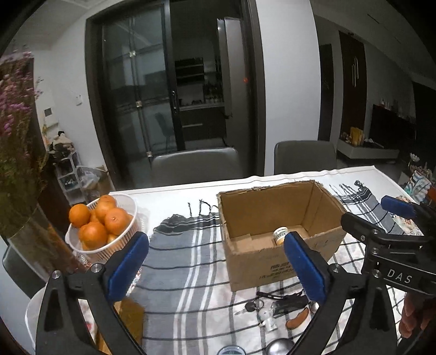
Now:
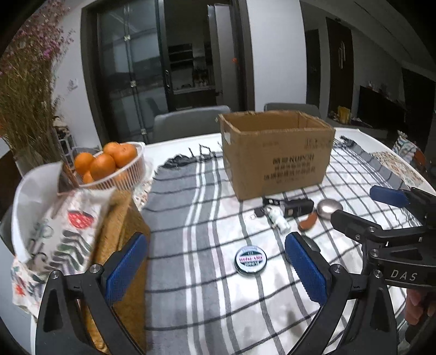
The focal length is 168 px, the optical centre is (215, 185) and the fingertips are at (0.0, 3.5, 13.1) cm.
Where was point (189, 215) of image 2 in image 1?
[181, 301]
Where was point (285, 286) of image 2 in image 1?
out of view
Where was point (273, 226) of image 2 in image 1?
[261, 325]
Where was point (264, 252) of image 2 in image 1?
[244, 351]
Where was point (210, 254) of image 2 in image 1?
[197, 344]
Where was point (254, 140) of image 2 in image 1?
[251, 258]
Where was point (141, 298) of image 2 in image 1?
out of view
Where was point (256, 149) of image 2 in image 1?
[252, 264]
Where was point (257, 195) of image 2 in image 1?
[252, 286]
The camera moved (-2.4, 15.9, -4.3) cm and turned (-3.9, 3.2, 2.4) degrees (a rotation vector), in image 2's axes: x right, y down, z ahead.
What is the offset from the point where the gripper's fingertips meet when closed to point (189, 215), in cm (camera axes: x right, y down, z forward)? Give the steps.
In image 1: (181, 301)
Lens distortion: too large to triangulate
Depth by eye ≈ 33.1 cm
Right of the camera = (x - centre x) × depth / focal length = (189 - 215) × 33.1 / 168 = -5.1 cm
Down from the camera = (y - centre y) × depth / focal length = (215 - 185) × 33.1 / 168 = 5.9 cm
From the fingertips = (right, down, depth) - fingertips = (-5.1, 5.9, 33.1) - (0.0, 3.5, 13.1) = (-5.1, 2.4, 20.0) cm
Is that point where the fingertips would close? no
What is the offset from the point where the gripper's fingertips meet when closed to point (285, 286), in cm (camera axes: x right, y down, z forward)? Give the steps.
In image 1: out of view, so can't triangulate
Depth by eye ≈ 19.6 cm
Right of the camera ≈ 10.1 cm
Down from the camera ≈ 14.5 cm
From the fingertips = (right, down, depth) - fingertips = (10.1, 14.5, 19.6) - (0.0, 3.5, 13.1) = (10.1, 11.0, 6.5) cm
Is that point where the fingertips would close? no
